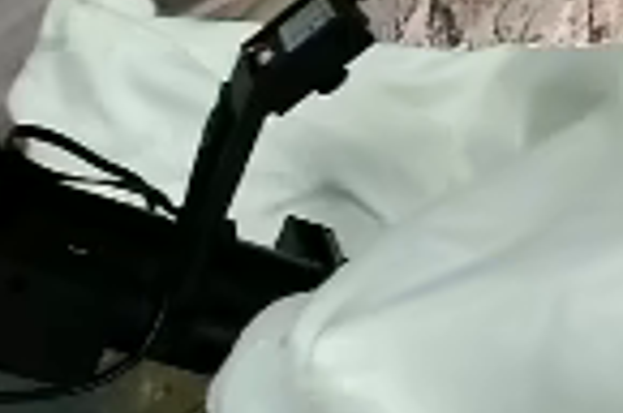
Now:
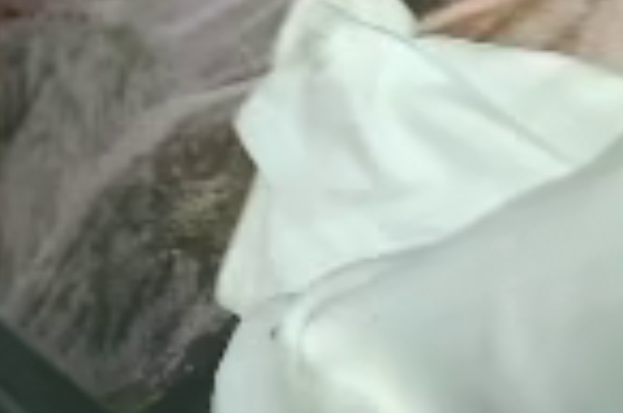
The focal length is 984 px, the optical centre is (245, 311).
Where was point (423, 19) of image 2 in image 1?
[192, 10]
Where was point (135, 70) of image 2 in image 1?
out of view
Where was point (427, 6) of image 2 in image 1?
out of view
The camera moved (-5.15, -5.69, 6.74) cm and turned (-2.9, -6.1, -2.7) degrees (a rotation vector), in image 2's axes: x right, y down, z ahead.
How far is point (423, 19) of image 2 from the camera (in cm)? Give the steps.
Match in image 1: (192, 10)
Lens distortion: small
With the camera's turn undone = (192, 10) rotated by (2.9, 6.1, 2.7) degrees = (313, -45)
Parallax in x = 313 - 423 = -110 px
Pixels from centre = 313 - 245 = 68 px
Depth = (focal length * move right - pixels from centre * move ahead) / parallax = (984 * (-5.15) - 68 * 6.74) / (-110) = (-5067.6 - 458.32) / (-110) = -5525.92 / (-110) = 50.2 cm
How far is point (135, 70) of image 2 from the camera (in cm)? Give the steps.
Match in image 1: out of view, so can't triangulate
Estimated depth: about 65.1 cm
